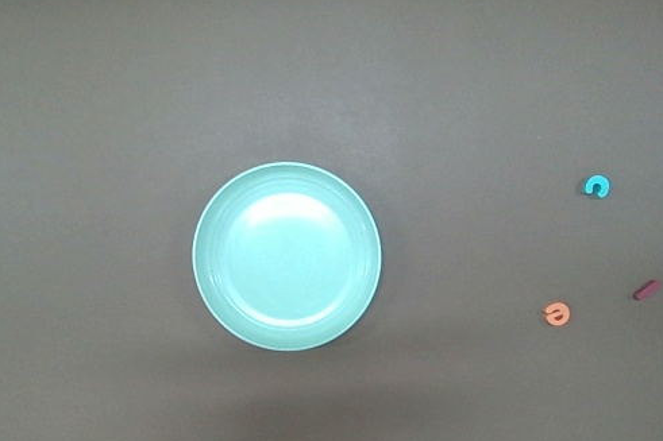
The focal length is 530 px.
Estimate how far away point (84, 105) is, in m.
0.557
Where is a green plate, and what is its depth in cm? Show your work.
Pixel: (286, 255)
Edges: (192, 256), (381, 256)
Size in pixels = 381 - 192 = 189 px
Real size ≈ 19.8 cm
Depth = focal length · real size / size in pixels = 530 · 19.8 / 189 = 55.5 cm
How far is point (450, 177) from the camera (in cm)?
55.7
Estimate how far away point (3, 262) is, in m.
0.581
